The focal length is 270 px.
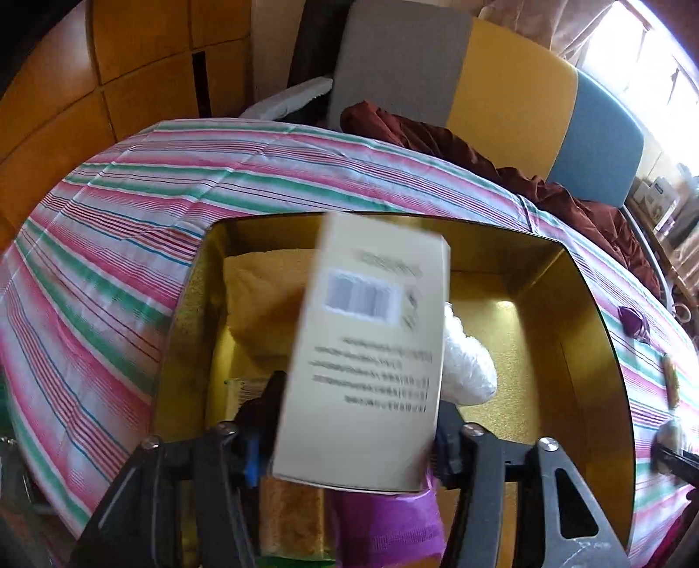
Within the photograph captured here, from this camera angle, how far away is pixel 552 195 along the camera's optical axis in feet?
0.973

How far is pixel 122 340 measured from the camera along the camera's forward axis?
0.149 meters

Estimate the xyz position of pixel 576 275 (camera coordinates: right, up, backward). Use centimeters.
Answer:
(18.3, 2.4, -15.5)

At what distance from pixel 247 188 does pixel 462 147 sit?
1.134 ft

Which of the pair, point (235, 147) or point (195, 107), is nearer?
point (235, 147)

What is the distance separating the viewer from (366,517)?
85 millimetres

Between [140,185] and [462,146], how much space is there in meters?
0.490

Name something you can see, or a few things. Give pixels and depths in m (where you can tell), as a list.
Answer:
- white plastic bag [467, 366]
- open gold box [585, 349]
- beige carton [371, 349]
- yellow cloth [261, 297]: 0.135 m
- striped cloth [130, 262]: 0.187 m

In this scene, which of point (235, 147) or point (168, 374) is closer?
point (168, 374)

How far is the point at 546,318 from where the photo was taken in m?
0.188

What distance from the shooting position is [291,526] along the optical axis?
88mm

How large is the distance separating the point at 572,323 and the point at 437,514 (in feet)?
0.580

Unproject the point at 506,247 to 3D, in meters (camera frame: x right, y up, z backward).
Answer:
(0.124, 0.045, -0.179)

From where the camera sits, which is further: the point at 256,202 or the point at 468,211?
the point at 468,211

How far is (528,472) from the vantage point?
0.057 m

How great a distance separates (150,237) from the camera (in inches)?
7.94

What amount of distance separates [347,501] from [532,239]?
0.700ft

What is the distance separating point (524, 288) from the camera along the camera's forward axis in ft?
0.667
